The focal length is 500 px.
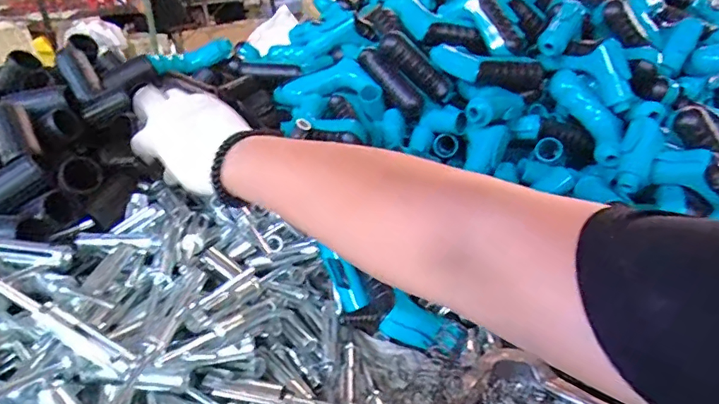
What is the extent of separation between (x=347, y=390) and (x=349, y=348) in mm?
46

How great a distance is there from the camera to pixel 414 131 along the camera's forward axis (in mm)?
654

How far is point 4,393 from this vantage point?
336mm

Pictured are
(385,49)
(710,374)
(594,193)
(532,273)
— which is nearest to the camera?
(710,374)

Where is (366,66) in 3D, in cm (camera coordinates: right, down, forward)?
(1.0, -17.6, 64.3)

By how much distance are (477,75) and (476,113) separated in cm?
7.0

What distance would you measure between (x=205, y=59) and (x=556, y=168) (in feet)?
1.70

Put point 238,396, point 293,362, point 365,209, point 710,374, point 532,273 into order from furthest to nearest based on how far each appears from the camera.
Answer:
point 293,362 > point 238,396 > point 365,209 > point 532,273 > point 710,374

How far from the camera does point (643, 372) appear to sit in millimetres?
218

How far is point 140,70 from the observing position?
1.934 ft

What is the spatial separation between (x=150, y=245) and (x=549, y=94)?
1.714ft

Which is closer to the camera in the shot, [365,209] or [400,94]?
[365,209]

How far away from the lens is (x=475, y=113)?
575 millimetres

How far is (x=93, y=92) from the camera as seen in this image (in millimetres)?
564

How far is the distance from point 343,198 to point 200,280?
16.6 cm

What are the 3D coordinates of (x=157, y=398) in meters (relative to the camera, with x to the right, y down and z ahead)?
(-0.158, 0.153, 0.388)

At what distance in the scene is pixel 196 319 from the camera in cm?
40.4

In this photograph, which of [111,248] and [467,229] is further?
[111,248]

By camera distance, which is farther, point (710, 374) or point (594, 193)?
point (594, 193)

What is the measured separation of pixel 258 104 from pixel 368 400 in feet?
1.42

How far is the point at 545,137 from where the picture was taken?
61.5cm

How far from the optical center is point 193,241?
0.47m

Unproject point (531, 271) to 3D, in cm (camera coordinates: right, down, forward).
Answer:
(9.0, 3.6, 25.8)
